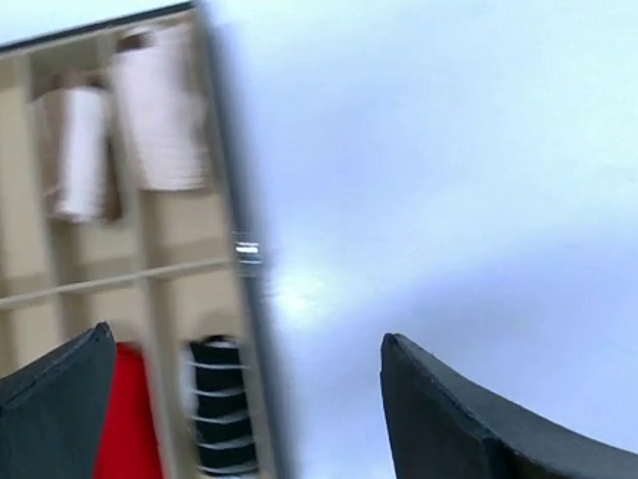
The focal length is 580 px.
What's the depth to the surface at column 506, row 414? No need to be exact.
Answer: Somewhere near 0.09 meters.
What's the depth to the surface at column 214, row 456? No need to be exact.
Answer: Somewhere near 0.34 meters.
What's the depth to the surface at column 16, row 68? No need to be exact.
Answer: Somewhere near 0.39 meters.
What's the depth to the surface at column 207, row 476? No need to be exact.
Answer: Somewhere near 0.36 meters.
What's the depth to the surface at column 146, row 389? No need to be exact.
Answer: Somewhere near 0.36 meters.
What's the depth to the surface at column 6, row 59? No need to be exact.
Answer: Somewhere near 0.38 meters.
